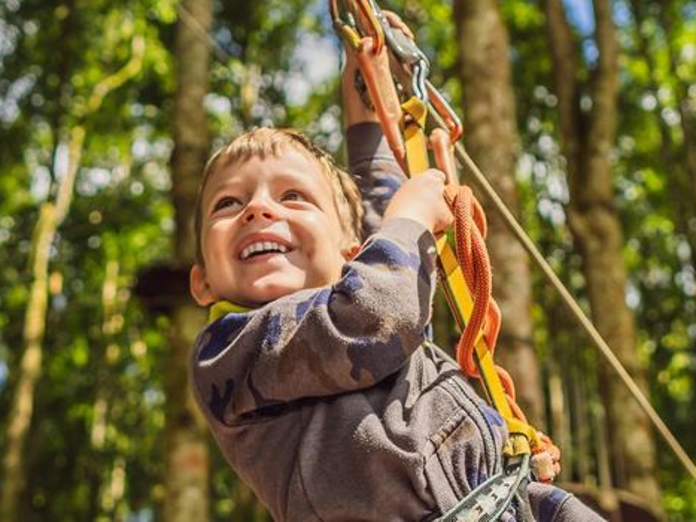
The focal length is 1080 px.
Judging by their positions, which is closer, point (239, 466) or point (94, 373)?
point (239, 466)

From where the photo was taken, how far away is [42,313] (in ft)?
36.8

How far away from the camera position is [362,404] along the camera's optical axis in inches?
51.4

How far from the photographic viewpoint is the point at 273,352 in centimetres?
129

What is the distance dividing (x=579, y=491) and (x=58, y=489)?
528 inches

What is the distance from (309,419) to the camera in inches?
52.5

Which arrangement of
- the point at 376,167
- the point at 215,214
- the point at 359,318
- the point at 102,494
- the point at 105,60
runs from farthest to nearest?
the point at 102,494 → the point at 105,60 → the point at 376,167 → the point at 215,214 → the point at 359,318

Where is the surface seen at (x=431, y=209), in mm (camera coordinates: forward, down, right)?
(1399, -67, 109)

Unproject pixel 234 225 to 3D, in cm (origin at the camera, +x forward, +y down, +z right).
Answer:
(143, -5, -15)

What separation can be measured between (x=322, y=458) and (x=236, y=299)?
27 centimetres

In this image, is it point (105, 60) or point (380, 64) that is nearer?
point (380, 64)

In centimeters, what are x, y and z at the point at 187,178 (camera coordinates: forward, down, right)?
(540, -41, -79)

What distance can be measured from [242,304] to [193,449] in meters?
3.74

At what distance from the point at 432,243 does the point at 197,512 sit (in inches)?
153

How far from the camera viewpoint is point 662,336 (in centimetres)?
1218

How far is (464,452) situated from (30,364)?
377 inches

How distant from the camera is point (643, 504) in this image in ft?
12.2

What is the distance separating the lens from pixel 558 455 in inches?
57.7

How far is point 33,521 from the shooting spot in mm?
15671

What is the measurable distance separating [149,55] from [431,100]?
11.1m

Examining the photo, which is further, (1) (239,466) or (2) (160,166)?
(2) (160,166)

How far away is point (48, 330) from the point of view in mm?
13998

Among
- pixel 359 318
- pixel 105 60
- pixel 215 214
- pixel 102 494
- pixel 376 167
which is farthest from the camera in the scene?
pixel 102 494
